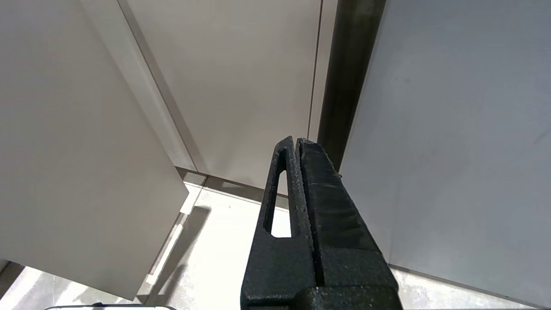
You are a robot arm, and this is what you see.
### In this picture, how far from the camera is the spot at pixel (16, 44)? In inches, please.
approximately 12.5 inches

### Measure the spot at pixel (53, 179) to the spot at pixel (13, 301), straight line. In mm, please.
approximately 637 millimeters

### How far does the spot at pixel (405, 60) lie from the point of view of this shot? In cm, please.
approximately 28.8 centimeters

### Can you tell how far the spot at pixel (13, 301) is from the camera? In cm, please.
approximately 75.7 centimeters

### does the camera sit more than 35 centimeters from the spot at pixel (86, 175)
yes

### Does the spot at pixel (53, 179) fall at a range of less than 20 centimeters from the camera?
no

